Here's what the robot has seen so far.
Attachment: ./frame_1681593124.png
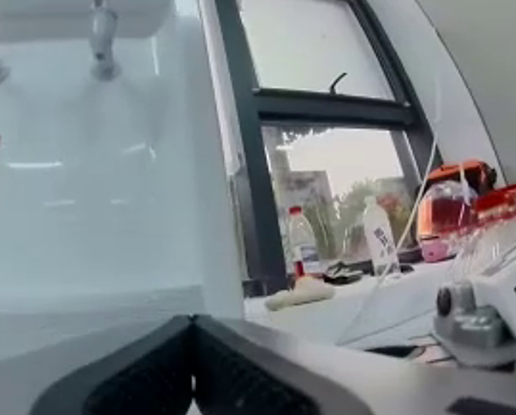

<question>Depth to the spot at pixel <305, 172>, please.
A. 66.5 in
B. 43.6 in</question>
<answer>B.</answer>
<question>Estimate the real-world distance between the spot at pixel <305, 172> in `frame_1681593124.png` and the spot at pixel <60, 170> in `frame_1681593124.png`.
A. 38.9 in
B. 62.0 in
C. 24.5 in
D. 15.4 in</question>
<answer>A.</answer>
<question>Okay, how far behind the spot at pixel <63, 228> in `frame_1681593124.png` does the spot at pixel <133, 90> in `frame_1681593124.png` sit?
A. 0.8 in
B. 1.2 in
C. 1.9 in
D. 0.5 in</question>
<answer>C.</answer>
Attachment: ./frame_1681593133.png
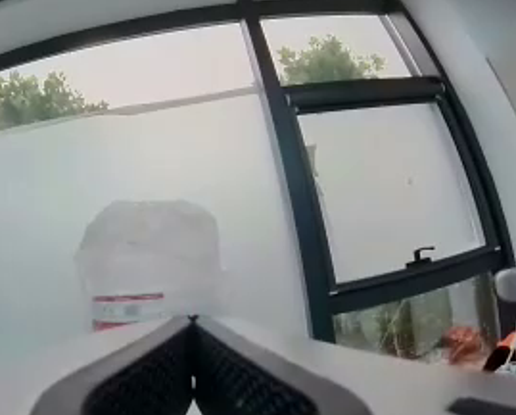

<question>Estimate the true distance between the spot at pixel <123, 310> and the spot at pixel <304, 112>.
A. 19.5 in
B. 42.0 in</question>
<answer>B.</answer>
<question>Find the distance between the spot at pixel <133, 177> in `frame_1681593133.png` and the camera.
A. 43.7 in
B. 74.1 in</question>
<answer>A.</answer>
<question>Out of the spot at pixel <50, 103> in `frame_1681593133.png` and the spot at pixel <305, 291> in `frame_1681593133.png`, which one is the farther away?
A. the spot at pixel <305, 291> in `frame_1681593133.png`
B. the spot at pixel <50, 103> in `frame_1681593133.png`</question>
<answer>B.</answer>
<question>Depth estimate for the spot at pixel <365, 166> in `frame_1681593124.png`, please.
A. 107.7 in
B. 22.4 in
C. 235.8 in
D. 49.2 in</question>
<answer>D.</answer>
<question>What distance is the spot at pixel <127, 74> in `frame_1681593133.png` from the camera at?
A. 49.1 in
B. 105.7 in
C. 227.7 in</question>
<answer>A.</answer>
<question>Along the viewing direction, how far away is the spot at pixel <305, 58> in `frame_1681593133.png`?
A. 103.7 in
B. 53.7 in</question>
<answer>B.</answer>
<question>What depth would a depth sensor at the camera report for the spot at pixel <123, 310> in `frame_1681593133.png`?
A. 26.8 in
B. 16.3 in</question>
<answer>B.</answer>
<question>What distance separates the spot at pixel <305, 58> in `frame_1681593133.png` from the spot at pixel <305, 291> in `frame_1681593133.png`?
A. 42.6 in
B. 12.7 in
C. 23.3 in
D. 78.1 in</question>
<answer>A.</answer>
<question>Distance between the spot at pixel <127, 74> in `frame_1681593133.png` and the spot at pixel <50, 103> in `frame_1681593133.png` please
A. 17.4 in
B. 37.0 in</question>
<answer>A.</answer>
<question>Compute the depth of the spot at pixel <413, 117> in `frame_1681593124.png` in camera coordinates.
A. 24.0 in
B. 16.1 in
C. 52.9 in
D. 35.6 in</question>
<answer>C.</answer>
